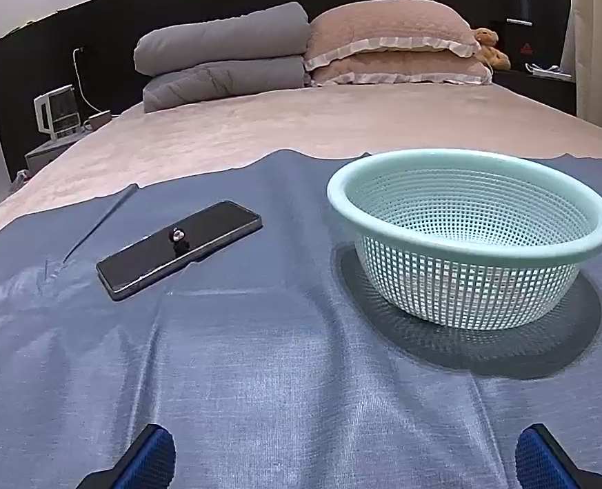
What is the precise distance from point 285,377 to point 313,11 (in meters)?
1.779

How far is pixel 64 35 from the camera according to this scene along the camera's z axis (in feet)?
5.332

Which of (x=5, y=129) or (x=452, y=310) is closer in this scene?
(x=452, y=310)

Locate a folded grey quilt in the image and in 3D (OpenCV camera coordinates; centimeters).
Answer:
[219,56], at (-29.1, -66.3, 136.9)

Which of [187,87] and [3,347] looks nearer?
[3,347]

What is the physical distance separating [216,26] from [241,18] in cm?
9.9

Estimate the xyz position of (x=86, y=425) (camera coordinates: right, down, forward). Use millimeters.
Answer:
(-133, 103, 217)

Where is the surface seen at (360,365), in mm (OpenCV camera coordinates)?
(34, 69, 236)

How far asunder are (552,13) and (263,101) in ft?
5.126

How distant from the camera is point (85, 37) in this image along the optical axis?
164.2cm

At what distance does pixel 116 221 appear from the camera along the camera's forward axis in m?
0.484

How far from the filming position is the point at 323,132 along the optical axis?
0.741m

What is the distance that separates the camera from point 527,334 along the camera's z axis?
0.242 meters

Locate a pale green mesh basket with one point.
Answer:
[470,184]

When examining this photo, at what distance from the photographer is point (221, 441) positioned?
0.207 meters

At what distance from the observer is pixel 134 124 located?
1185 millimetres

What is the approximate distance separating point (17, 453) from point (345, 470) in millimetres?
206

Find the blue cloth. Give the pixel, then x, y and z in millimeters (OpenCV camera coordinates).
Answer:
[310, 378], at (5, 77, 235)

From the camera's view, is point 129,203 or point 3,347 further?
point 129,203

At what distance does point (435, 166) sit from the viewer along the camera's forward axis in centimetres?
36.7

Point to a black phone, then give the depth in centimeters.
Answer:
(207, 233), 40.4 centimeters
